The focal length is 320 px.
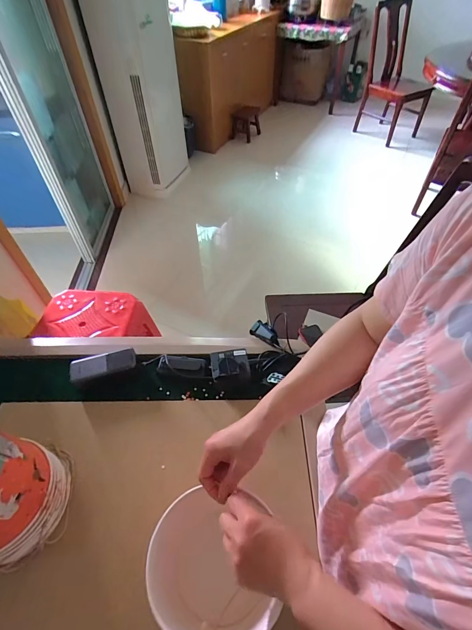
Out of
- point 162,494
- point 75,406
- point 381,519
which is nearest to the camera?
point 381,519

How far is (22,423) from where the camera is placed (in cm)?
61.6

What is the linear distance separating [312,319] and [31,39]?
2.069 metres

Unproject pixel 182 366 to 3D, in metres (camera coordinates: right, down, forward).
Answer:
(-0.113, 0.108, 0.682)

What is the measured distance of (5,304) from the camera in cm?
110.1

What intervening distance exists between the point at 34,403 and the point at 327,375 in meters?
0.572

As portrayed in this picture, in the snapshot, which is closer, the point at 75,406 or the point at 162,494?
the point at 162,494

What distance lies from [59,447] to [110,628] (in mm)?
279

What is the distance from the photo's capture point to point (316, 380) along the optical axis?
432mm

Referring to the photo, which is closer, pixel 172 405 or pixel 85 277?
pixel 172 405

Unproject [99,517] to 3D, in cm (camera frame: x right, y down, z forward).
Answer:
(-22.1, 32.7, 52.5)

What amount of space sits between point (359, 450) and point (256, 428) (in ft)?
0.397

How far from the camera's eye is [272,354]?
27.72 inches

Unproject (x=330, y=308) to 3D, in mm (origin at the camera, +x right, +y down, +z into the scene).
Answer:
(361, -25, 1246)

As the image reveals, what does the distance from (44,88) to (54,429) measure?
1980 millimetres

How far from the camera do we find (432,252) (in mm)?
290

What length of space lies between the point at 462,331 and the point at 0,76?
6.950ft

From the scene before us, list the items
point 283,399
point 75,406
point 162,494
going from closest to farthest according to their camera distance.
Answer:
point 283,399 < point 162,494 < point 75,406

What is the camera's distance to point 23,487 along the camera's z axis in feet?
1.446

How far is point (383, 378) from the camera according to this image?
1.034 feet

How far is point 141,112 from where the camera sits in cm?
214.0

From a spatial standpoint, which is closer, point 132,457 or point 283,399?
point 283,399

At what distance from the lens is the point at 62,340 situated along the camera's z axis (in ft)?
2.486
